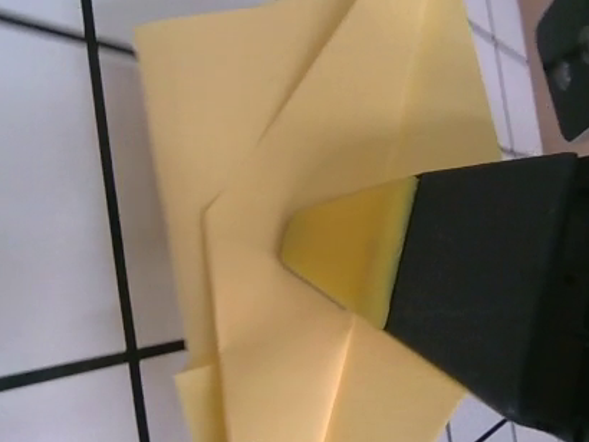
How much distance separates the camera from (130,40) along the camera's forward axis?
0.197 m

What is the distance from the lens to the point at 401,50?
0.527ft

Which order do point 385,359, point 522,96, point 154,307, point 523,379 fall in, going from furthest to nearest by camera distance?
point 522,96
point 154,307
point 385,359
point 523,379

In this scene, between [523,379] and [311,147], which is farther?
[311,147]

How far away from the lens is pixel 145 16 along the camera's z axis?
8.06 inches

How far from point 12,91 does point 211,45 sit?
5.7 centimetres

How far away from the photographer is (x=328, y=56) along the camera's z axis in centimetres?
15.8

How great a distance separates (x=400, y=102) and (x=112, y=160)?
91 millimetres

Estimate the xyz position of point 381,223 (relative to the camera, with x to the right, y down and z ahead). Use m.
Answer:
(0.020, 0.001, 0.129)

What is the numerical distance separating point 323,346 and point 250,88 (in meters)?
0.073

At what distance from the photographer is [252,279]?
0.150 m

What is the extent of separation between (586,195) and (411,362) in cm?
5.9

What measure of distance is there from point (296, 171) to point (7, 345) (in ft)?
0.290

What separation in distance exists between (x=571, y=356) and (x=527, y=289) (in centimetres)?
1.9

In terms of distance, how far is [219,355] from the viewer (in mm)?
147

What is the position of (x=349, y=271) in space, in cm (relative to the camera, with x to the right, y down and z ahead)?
(1.3, 1.2, 13.2)

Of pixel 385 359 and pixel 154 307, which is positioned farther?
pixel 154 307

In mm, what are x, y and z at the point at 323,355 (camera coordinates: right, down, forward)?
(8, 36, 150)

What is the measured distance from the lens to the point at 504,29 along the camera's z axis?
536 mm

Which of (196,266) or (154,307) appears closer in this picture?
(196,266)

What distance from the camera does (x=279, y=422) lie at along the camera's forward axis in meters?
0.145

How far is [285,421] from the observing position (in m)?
0.145

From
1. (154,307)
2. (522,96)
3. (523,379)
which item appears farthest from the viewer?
(522,96)
